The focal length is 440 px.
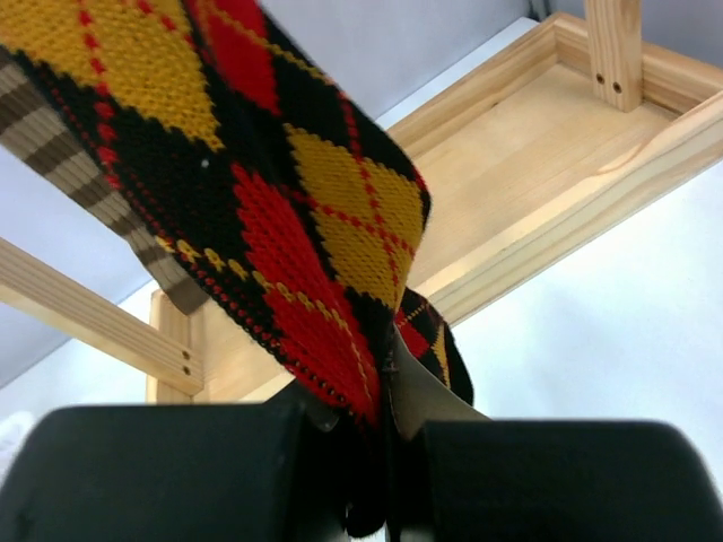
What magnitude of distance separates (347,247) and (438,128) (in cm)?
44.5

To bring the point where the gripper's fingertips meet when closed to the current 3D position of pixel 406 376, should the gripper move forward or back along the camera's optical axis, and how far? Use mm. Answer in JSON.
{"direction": "back", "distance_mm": 56}

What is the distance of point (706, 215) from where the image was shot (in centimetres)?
32.4

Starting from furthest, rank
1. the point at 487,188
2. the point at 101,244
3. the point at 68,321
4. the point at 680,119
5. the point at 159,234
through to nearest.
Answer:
the point at 101,244 → the point at 487,188 → the point at 68,321 → the point at 680,119 → the point at 159,234

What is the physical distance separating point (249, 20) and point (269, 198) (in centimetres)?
5.0

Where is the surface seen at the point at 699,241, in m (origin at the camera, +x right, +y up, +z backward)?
(0.241, 0.022, -0.316)

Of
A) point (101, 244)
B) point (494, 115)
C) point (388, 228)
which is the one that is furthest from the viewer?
point (101, 244)

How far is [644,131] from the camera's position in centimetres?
38.6

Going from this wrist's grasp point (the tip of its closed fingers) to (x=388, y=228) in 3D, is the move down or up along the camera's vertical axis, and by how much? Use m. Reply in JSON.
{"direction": "up", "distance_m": 0.029}

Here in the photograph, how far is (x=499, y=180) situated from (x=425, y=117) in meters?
0.116

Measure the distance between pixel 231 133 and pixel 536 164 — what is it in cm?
40.9

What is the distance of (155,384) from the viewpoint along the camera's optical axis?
0.437 meters

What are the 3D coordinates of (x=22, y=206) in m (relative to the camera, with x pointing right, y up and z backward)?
(-0.453, 0.086, -0.572)

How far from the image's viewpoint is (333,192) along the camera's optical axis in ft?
0.314

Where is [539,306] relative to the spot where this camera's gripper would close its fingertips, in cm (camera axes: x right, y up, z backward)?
(13.4, -0.8, -19.7)

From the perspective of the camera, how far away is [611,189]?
324 mm

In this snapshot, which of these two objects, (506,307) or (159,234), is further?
(506,307)

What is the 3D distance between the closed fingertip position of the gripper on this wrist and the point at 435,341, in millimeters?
26

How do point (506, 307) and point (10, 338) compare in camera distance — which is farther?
point (10, 338)

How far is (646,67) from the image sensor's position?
374 millimetres

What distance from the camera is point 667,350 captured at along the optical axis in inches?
11.25

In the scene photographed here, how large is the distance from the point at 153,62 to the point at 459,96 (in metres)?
0.468

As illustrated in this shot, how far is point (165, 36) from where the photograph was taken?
2.66 inches

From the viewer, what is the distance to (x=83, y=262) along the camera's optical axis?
0.649 metres

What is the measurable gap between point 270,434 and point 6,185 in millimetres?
697

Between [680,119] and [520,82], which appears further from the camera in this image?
[520,82]

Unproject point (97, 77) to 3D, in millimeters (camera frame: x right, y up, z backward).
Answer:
(-39, 28, -63)
